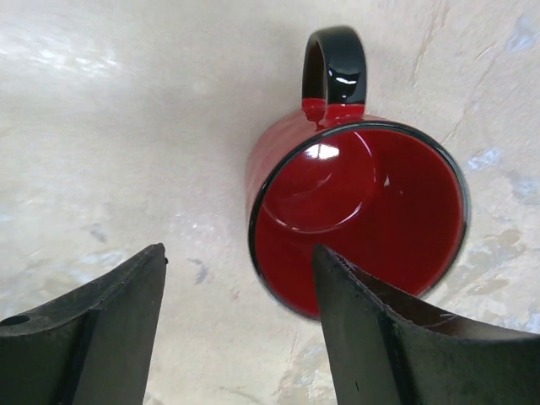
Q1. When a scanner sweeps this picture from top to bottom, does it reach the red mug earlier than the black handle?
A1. no

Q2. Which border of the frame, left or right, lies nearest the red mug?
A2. right

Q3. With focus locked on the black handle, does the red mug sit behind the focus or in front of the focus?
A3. behind the focus

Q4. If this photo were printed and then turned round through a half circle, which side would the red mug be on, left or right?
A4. left

